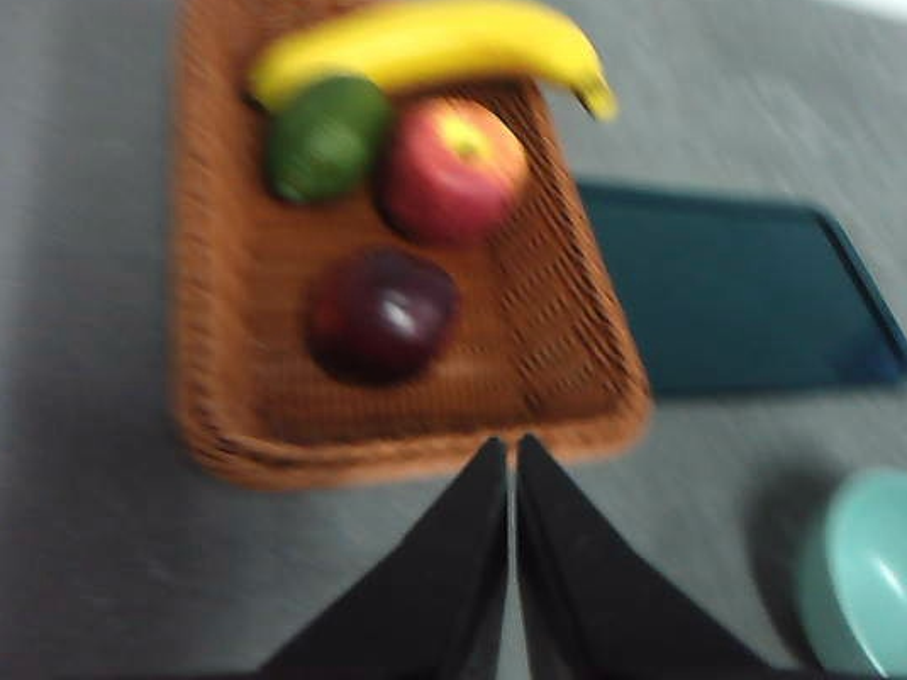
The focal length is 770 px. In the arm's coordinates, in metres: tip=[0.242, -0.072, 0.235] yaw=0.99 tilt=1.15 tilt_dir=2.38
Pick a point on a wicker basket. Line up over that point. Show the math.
Wicker basket: at (229, 375)
Where the gripper would land: below the image
Offset right in the image ≈ -0.056 m
Offset up in the image ≈ 0.114 m
Image right, in the arm's axes = (cos(yaw), sin(yaw)) = (cos(0.99), sin(0.99)) = (0.549, 0.836)
Image up, in the arm's axes = (-sin(yaw), cos(yaw)) = (-0.836, 0.549)
Move = offset right · image right + offset up · image up = -0.056 · (0.549, 0.836) + 0.114 · (-0.836, 0.549) = (-0.126, 0.016) m
Target = tip + move = (0.242, -0.072) + (-0.126, 0.016) = (0.116, -0.056) m
Distance to move = √((-0.126)² + 0.016²) = 0.127 m
Already lined up (within 0.02 m)? 0.127 ≥ 0.02, so no
